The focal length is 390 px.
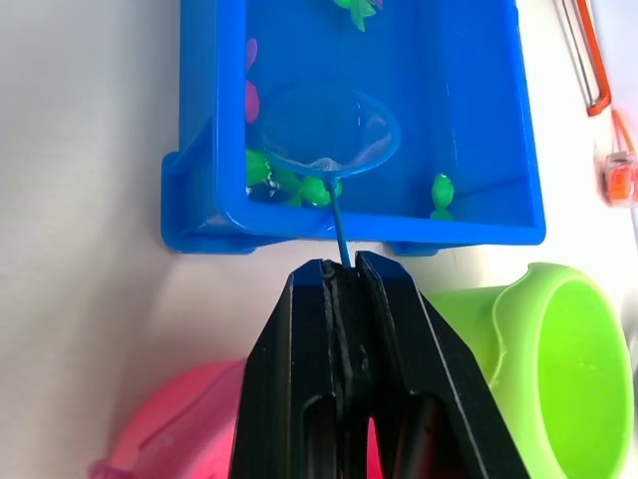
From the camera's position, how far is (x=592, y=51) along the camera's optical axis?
1.727 feet

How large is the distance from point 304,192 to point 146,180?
0.07 m

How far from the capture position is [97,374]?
16.1cm

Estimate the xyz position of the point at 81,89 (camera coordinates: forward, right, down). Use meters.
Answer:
(0.171, -0.105, -0.065)

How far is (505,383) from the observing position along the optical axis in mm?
177

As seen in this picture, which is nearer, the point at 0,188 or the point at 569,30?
the point at 0,188

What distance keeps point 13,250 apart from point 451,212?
0.24 meters

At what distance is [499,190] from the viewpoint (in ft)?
0.80

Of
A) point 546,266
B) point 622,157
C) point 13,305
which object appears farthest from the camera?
point 622,157

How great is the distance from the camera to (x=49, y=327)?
15.4cm

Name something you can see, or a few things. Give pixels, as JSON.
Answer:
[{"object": "net hoop", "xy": [334, 135]}]

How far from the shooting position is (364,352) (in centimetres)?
6.4

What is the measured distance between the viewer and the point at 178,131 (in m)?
0.19

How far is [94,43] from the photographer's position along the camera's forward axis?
0.18 metres

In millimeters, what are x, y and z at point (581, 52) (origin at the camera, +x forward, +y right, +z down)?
(515, 352, -246)

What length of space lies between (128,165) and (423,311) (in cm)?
15.9

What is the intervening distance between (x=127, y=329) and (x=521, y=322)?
0.592 ft

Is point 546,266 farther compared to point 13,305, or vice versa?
point 546,266
